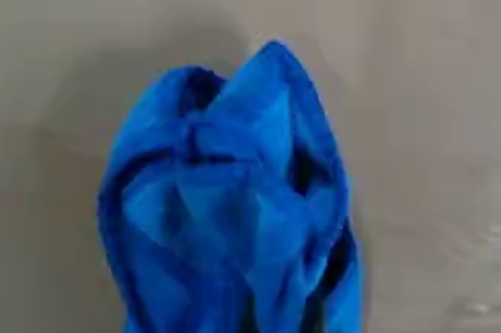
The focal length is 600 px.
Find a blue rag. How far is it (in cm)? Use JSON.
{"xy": [223, 194], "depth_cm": 13.8}
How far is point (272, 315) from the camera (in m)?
0.127
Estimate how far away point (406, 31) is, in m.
0.179
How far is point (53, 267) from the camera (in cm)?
17.0
